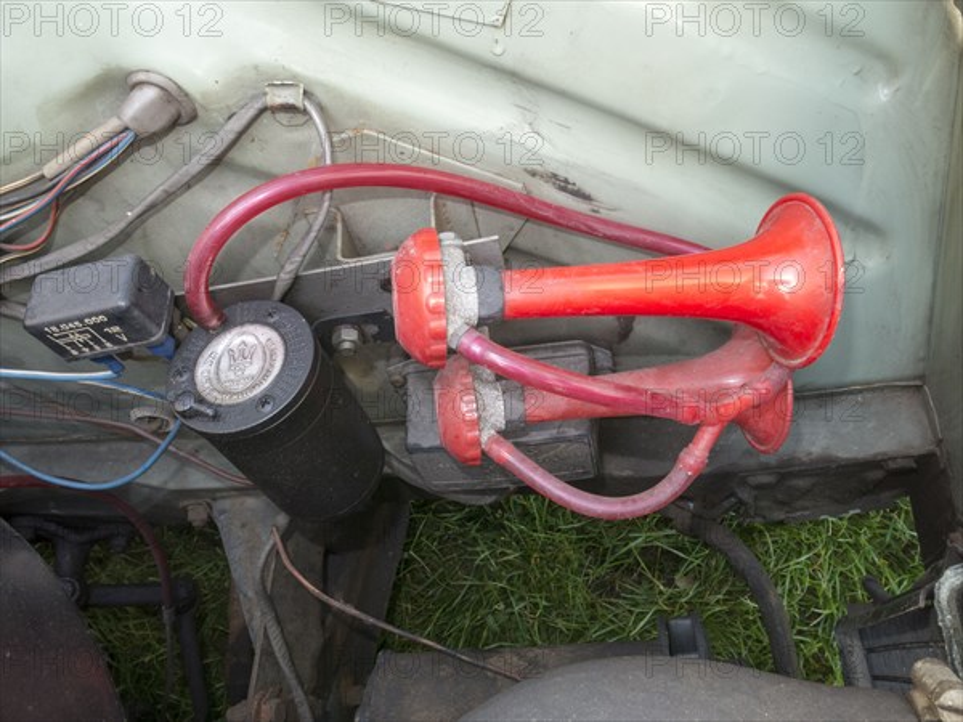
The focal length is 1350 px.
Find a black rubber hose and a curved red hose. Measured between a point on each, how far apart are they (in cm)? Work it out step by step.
Black rubber hose: at (751, 578), depth: about 76.6 cm
Curved red hose: at (392, 178), depth: about 59.6 cm
Difference in the image plane: about 28.1 cm
Depth difference = 76.6 - 59.6 = 17.0 cm
Total distance = sqrt(difference in the image plane^2 + depth difference^2) = sqrt(28.1^2 + 17.0^2) = 32.8 cm
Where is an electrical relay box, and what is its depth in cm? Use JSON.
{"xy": [100, 308], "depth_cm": 59.8}
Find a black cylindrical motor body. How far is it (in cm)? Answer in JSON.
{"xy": [278, 411], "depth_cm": 60.1}
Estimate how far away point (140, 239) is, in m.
0.662
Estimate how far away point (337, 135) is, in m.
0.610
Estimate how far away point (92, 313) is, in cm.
60.0
